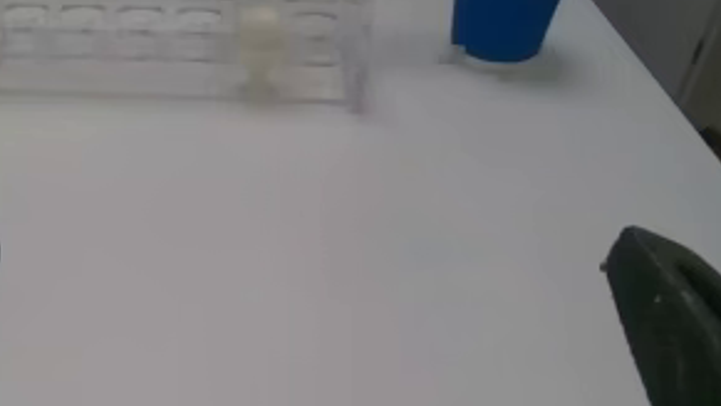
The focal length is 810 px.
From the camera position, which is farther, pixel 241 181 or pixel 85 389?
pixel 241 181

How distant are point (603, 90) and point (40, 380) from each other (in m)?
0.40

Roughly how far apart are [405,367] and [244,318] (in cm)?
7.1

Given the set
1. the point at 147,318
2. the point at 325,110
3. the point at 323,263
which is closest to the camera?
the point at 147,318

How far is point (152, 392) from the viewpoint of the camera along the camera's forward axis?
300 millimetres

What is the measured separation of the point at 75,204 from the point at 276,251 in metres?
0.10

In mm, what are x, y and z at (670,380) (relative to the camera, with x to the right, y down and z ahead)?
(39, 23, 108)

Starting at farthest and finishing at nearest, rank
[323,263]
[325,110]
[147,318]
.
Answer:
[325,110] → [323,263] → [147,318]

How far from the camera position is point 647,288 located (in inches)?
4.53

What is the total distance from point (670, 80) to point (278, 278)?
1562 mm

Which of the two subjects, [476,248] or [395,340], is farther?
[476,248]

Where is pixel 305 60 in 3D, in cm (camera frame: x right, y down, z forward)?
(-3.5, -8.7, 50.5)

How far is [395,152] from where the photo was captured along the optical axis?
46.0cm

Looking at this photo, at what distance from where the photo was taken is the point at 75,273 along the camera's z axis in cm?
34.8

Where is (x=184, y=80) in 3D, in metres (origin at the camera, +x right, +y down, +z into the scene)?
(-0.108, -0.075, 0.492)

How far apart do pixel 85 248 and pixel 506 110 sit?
27.2cm

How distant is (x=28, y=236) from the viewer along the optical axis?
365 millimetres

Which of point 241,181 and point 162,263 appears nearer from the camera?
point 162,263

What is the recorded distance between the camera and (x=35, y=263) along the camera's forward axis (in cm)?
34.9

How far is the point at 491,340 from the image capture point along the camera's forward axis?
1.142ft

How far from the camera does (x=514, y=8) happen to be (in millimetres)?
528

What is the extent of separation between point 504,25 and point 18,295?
1.135 feet

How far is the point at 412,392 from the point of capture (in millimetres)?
319
